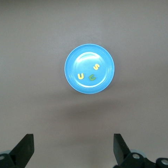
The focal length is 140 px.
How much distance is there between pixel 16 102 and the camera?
58.5 cm

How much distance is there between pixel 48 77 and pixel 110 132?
364 millimetres

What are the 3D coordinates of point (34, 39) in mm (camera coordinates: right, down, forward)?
(-200, -180, 545)

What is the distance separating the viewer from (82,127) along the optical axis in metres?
0.60

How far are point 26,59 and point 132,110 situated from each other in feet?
1.64

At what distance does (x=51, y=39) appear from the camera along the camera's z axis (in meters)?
0.55

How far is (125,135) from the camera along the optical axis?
1.980 ft

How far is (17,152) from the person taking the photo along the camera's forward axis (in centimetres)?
11.4

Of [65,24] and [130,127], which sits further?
[130,127]

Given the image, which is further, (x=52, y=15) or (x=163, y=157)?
(x=163, y=157)

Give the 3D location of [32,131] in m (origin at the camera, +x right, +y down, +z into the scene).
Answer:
(-0.233, 0.216, 0.605)

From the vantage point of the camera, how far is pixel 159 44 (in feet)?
1.79

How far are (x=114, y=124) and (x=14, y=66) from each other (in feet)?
1.63

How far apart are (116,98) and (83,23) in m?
0.33

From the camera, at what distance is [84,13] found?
0.53 meters

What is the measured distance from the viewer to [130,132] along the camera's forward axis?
60.1cm

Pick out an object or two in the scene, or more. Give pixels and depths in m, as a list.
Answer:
- blue plate [74,66]: 0.552 m
